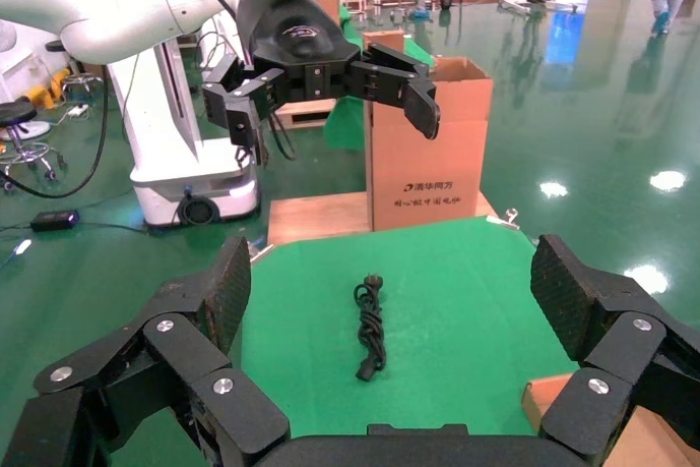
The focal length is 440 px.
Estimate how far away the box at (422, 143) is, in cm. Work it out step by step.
True size ~ 38.5 cm
Edge pixels: (367, 146), (484, 140)
Size in the image = sqrt((484 - 367)**2 + (146 - 140)**2) = 117 px
Distance = focal length * true size / size in the image = 440 * 38.5 / 117 = 144.8 cm
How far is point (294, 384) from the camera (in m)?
0.66
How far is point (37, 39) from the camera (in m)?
3.82
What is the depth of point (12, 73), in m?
3.50
